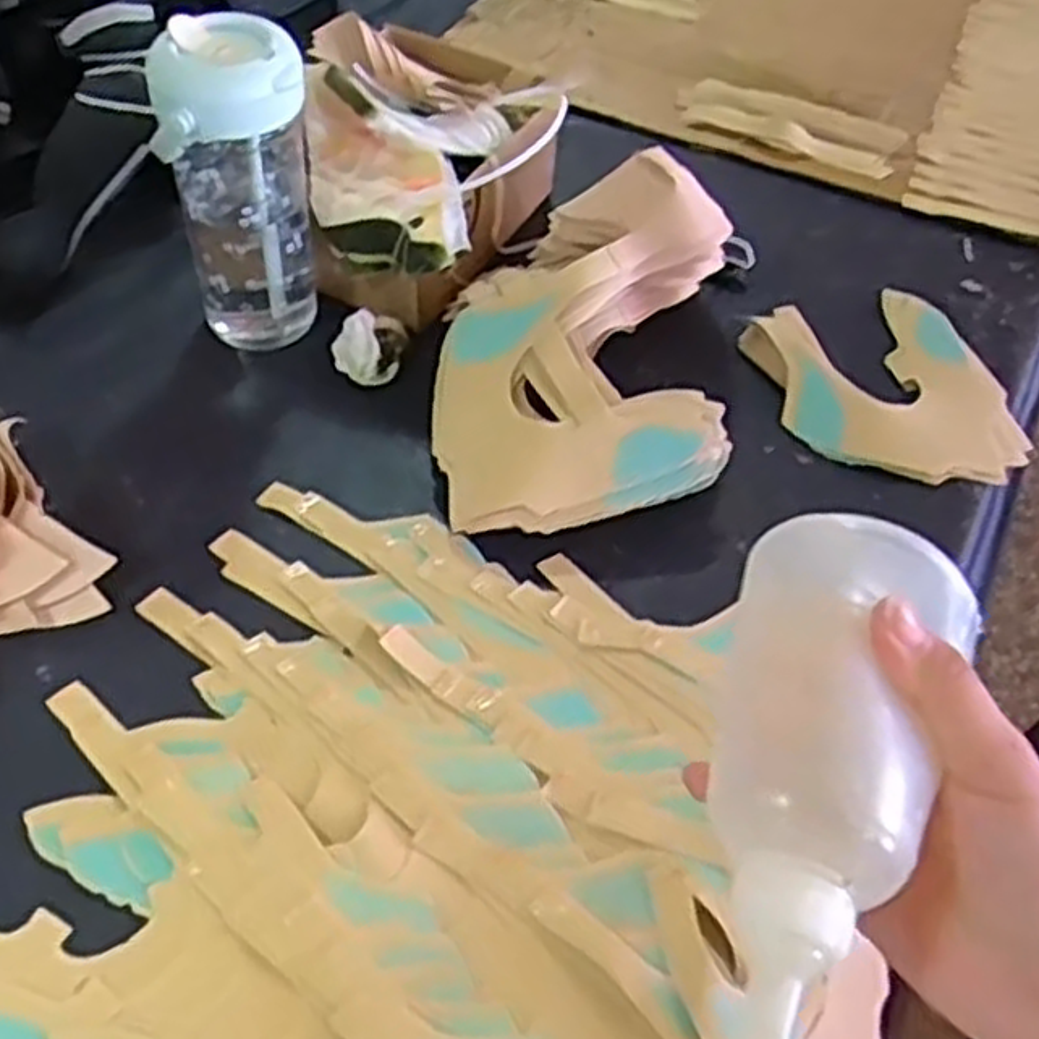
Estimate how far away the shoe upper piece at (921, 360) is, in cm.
75.8
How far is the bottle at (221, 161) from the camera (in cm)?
69.4
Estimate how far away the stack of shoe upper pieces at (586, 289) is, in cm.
69.8
